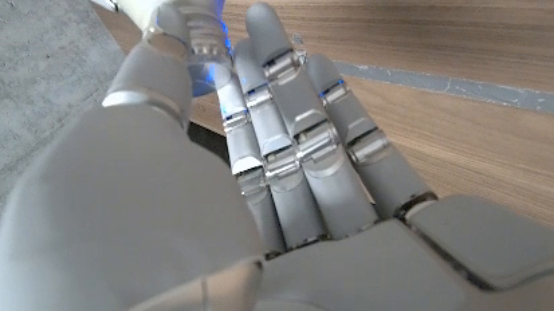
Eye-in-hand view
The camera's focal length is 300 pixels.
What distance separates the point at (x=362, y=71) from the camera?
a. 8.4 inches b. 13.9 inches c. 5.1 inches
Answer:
b
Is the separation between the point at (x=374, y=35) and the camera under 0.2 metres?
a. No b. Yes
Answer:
a
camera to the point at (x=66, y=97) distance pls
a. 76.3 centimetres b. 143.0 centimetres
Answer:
a
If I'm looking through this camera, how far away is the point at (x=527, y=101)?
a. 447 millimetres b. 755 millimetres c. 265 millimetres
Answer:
c
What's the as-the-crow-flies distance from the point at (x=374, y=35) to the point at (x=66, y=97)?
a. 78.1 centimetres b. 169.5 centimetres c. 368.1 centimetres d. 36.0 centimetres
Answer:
a
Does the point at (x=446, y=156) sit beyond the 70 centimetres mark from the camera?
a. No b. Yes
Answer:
a
